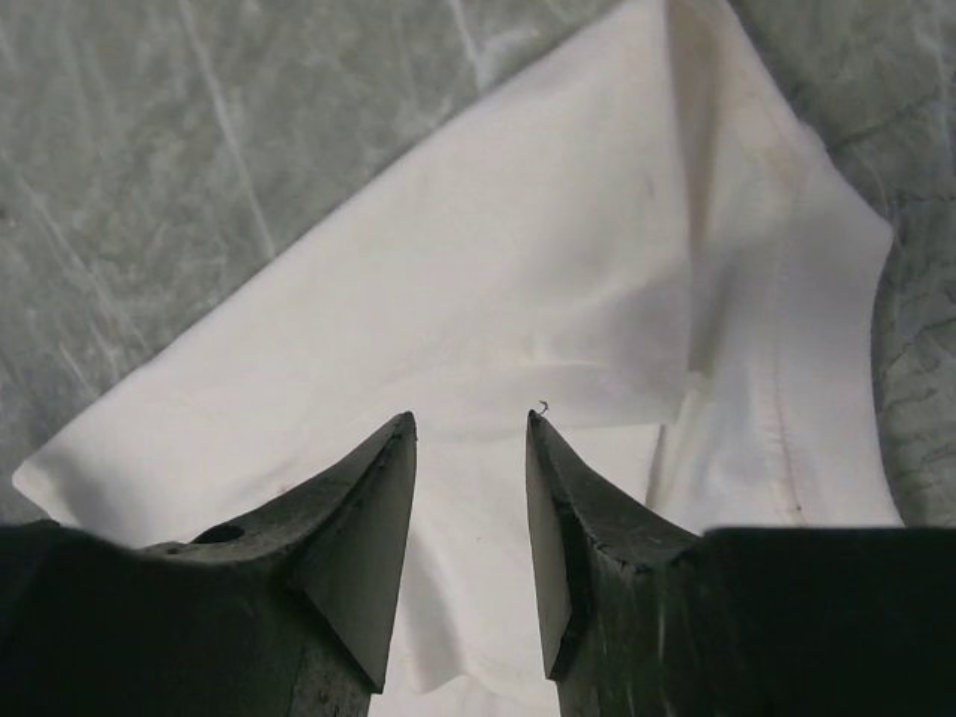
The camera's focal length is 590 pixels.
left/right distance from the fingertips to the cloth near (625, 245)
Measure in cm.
right 4.2
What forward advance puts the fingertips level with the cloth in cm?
4.6
